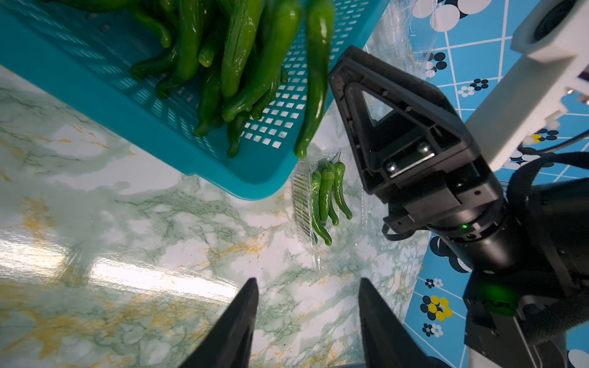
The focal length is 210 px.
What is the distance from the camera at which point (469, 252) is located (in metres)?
0.166

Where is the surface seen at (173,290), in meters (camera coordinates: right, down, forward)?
(-0.146, 0.123, 0.232)

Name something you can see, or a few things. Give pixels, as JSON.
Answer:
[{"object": "clear container", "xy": [300, 197]}]

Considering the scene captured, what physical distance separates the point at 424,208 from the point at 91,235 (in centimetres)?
27.3

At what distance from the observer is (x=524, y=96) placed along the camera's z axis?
12.0 cm

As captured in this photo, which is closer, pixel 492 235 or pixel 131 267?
pixel 492 235

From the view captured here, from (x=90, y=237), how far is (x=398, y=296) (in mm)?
823

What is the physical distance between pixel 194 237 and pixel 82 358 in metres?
0.128

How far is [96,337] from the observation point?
0.638ft

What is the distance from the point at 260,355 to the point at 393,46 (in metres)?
0.629

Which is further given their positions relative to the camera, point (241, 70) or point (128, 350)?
point (128, 350)

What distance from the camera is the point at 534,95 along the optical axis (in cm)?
11.5

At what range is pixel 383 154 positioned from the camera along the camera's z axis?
0.463 feet

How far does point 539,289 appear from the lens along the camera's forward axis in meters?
0.151

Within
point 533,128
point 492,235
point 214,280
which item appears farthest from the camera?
point 214,280

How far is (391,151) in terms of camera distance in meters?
0.136

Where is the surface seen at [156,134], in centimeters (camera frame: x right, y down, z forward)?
(-8.2, -2.1, 11.6)

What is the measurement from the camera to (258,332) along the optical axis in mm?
319
